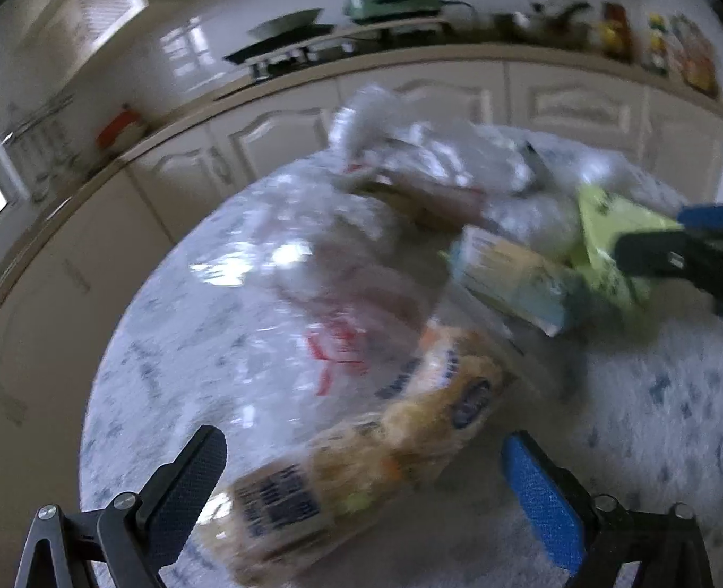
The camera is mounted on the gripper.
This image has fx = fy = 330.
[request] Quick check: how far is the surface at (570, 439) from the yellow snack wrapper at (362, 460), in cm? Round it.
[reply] Roughly 9 centimetres
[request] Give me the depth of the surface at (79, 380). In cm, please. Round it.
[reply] Roughly 70 centimetres
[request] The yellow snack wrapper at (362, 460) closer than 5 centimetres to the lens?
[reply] No
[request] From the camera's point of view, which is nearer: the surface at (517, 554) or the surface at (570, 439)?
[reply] The surface at (517, 554)
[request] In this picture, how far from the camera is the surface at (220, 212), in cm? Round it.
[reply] Roughly 35 centimetres
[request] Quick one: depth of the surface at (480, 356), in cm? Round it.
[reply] Roughly 12 centimetres
